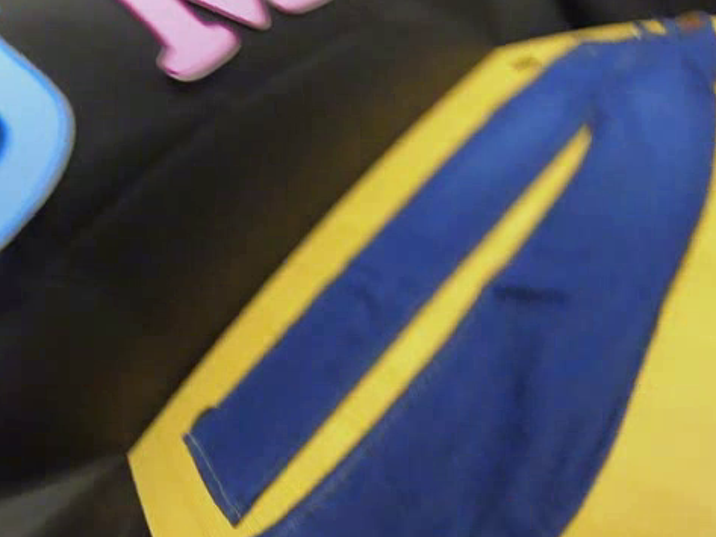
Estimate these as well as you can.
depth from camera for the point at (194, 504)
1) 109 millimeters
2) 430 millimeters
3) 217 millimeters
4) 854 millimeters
2) 430 millimeters
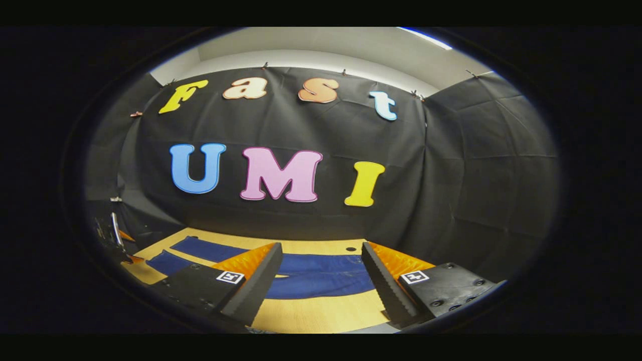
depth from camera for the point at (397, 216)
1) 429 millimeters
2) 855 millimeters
2) 855 millimeters
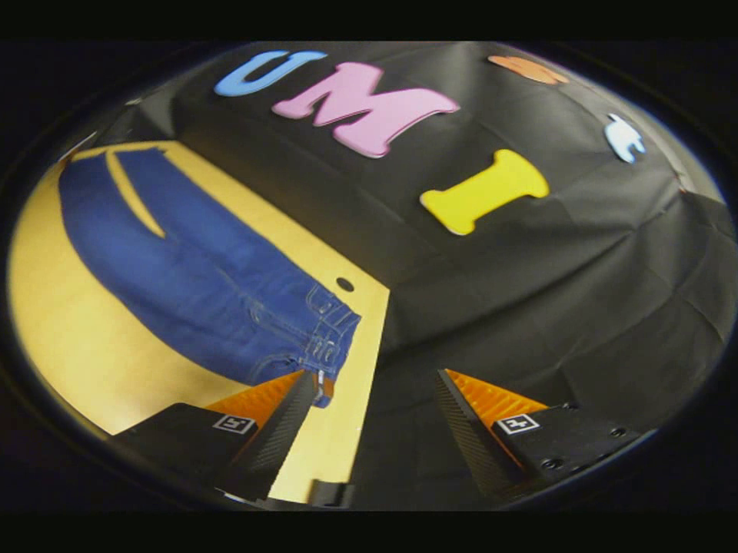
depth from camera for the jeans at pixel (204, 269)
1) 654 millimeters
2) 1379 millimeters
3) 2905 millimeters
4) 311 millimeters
4) 311 millimeters
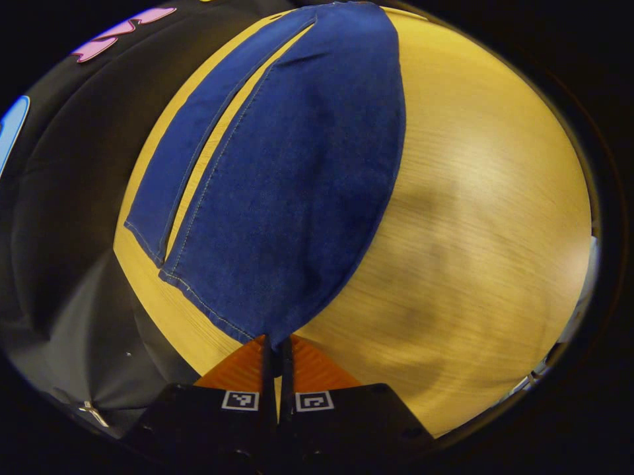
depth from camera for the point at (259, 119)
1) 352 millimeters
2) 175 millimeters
2) 175 millimeters
